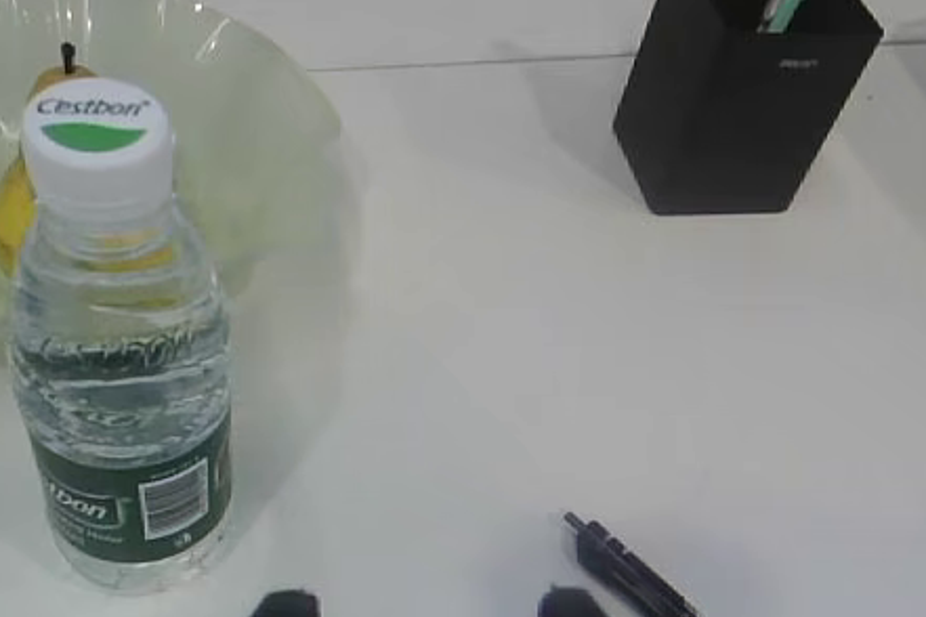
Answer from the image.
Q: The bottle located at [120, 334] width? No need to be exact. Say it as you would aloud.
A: Five centimetres
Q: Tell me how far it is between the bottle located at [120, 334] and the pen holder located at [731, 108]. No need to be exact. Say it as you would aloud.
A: Thirty-two centimetres
